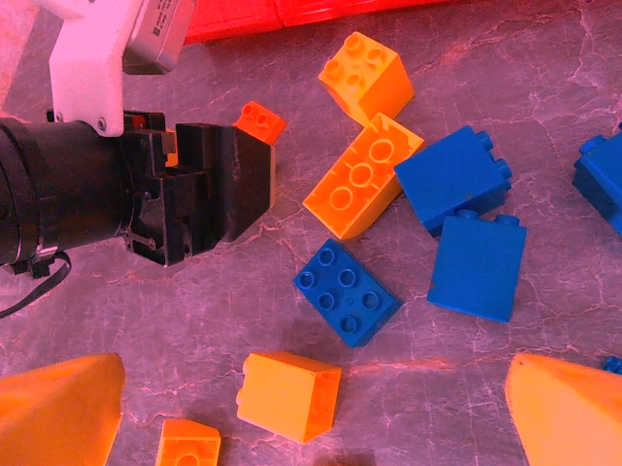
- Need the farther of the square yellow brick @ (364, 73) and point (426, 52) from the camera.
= point (426, 52)
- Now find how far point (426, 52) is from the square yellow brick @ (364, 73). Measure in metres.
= 0.055
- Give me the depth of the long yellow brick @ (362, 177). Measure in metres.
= 0.204
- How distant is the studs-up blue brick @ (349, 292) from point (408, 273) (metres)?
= 0.034
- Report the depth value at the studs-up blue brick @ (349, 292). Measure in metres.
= 0.189
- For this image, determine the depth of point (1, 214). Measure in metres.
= 0.134
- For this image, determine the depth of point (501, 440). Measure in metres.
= 0.162
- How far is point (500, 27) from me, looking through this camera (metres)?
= 0.205
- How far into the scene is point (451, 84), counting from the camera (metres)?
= 0.210
